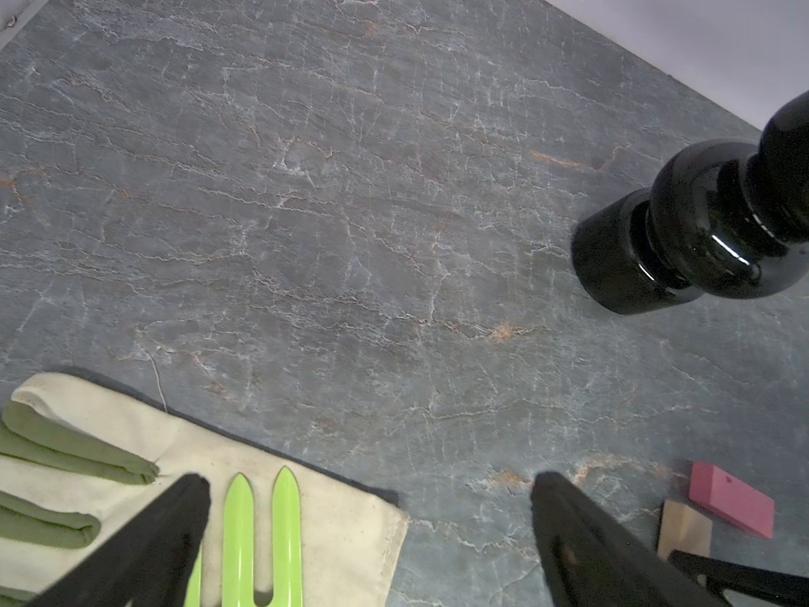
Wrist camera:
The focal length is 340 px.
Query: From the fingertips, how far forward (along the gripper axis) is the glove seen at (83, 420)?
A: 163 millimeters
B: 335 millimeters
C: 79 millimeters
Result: C
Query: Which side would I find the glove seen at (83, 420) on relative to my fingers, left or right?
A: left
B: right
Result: A
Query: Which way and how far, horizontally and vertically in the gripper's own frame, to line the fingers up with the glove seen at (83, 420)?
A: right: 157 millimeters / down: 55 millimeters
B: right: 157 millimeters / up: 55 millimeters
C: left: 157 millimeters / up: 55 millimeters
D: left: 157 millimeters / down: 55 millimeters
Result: D
